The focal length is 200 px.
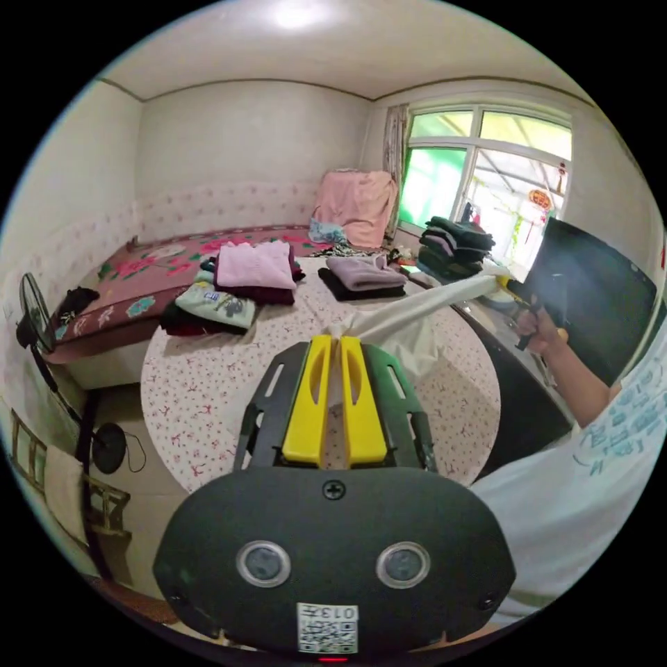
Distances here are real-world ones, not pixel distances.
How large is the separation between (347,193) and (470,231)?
1524mm

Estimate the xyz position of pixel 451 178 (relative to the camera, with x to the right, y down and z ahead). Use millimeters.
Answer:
(1108, -1521, 1298)

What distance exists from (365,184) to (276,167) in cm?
122.8

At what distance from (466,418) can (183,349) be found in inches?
31.99

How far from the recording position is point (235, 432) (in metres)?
0.329

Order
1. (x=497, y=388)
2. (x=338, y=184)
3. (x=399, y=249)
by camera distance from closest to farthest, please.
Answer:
(x=497, y=388)
(x=399, y=249)
(x=338, y=184)

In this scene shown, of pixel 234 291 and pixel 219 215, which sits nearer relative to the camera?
pixel 234 291

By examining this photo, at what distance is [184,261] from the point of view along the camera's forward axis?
1.142 metres

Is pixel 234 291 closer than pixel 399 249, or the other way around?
pixel 234 291

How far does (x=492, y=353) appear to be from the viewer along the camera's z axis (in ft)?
2.250

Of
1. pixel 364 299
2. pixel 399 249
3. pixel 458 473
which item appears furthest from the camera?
pixel 399 249

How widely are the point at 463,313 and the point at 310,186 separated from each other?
8.111 ft

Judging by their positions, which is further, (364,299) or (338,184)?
(338,184)

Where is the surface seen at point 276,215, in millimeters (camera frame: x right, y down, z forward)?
(-760, -1580, 2177)

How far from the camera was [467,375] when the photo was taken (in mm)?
541

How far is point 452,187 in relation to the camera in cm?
132.0

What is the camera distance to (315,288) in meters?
0.824

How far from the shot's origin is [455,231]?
787 mm

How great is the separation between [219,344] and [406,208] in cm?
233.1

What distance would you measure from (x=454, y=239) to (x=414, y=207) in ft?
4.953

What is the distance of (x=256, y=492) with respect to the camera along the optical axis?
0.044m

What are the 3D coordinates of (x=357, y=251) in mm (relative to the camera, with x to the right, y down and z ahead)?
(189, -742, 1587)

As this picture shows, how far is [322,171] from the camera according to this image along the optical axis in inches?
81.76
